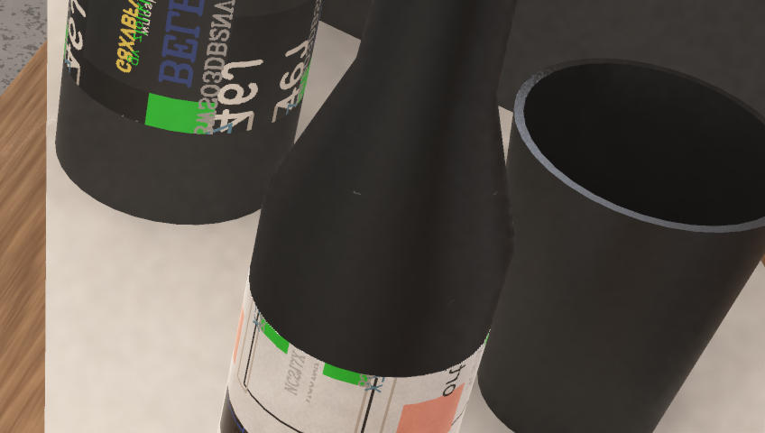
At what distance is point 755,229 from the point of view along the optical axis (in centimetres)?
47.9

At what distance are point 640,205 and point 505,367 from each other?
7.5 cm

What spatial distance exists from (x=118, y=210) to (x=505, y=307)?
0.15 metres

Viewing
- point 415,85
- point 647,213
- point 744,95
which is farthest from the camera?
point 744,95

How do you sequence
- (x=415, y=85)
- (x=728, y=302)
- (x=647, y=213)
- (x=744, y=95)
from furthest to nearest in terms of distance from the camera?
(x=744, y=95) → (x=647, y=213) → (x=728, y=302) → (x=415, y=85)

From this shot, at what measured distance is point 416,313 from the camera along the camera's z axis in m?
0.37

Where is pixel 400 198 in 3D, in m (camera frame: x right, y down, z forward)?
(0.004, -0.004, 0.360)

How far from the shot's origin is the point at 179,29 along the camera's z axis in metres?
0.55

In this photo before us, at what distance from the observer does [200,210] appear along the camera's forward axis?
1.955 ft

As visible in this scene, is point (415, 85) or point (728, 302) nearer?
point (415, 85)

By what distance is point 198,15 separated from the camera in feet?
1.79

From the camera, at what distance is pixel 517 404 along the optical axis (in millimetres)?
538

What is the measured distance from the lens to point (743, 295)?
0.63 m

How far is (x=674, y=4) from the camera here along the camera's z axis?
0.64m

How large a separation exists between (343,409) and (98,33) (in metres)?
0.22

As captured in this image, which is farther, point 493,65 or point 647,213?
point 647,213

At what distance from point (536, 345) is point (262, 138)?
0.13 meters

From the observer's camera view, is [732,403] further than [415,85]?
Yes

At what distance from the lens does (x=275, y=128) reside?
23.36 inches

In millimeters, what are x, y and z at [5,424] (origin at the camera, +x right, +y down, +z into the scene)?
(-114, 63, 505)

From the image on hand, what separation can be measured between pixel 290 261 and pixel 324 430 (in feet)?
0.15

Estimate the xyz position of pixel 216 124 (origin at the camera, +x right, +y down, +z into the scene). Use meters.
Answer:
(-0.057, -0.032, 0.574)

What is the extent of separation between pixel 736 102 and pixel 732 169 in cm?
2.2
